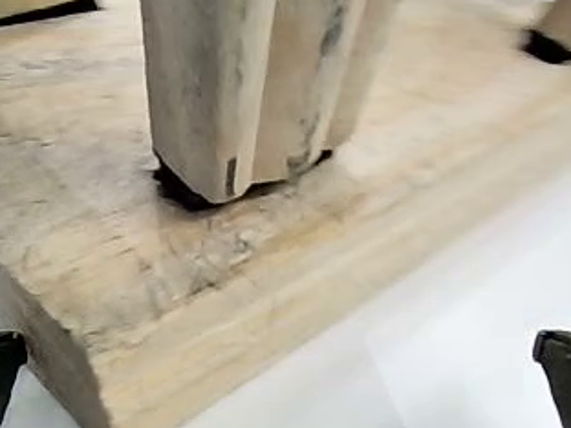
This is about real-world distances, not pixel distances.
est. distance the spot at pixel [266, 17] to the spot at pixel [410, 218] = 6.0cm
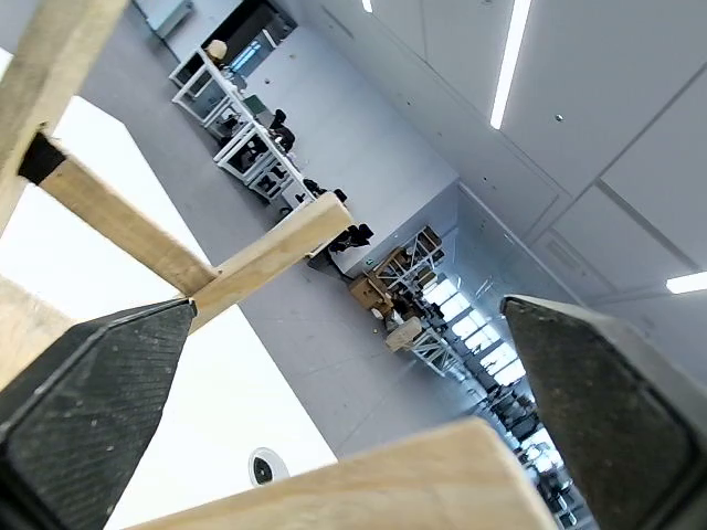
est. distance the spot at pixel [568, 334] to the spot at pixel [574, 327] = 0.3cm
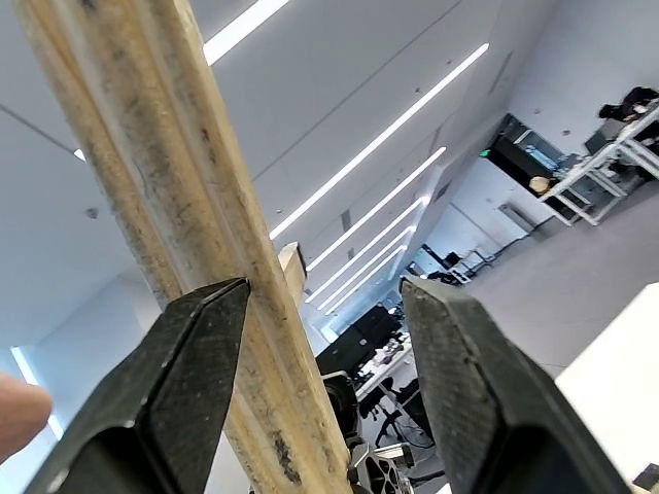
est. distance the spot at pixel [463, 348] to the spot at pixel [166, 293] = 9.2cm
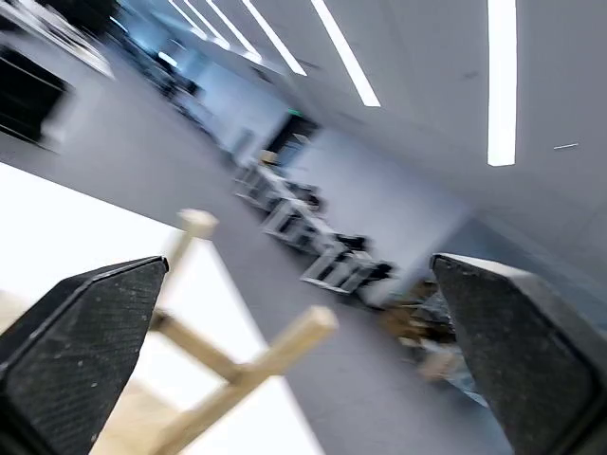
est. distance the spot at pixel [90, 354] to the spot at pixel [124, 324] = 1.4cm
